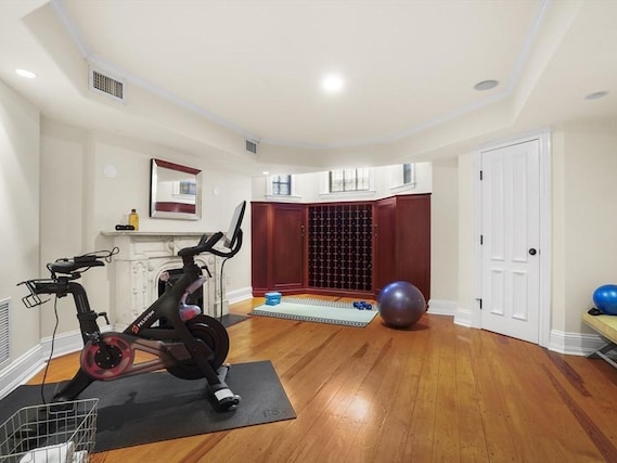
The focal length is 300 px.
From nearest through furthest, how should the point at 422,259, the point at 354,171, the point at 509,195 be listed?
the point at 509,195 < the point at 422,259 < the point at 354,171

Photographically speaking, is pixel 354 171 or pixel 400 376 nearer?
pixel 400 376

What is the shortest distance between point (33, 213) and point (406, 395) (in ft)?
11.4

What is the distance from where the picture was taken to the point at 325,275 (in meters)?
6.13

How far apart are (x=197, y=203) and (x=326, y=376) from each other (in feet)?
10.3

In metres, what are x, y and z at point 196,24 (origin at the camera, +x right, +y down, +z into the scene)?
(-0.78, -1.44, 2.14)

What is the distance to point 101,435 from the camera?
182 centimetres

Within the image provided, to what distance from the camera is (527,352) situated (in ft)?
9.88

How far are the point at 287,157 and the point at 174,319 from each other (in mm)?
3399

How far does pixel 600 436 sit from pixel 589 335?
1.57m

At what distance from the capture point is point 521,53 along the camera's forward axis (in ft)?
7.88

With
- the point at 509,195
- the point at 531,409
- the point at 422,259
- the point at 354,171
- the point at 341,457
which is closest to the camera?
the point at 341,457

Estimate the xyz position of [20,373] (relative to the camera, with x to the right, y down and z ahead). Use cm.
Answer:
(-233, 115, 250)

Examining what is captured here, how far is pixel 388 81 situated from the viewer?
2.91m

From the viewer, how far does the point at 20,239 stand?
2.56 meters

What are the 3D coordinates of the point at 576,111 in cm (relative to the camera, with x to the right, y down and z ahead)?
(244, -110, 274)

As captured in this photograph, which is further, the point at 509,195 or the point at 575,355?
the point at 509,195

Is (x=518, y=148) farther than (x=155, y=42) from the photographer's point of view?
Yes

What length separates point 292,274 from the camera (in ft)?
19.9

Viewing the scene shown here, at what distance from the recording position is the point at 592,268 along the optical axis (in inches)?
116

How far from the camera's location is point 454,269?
4.41 meters

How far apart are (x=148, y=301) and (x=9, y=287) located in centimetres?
134

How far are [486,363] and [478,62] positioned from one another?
2676 millimetres
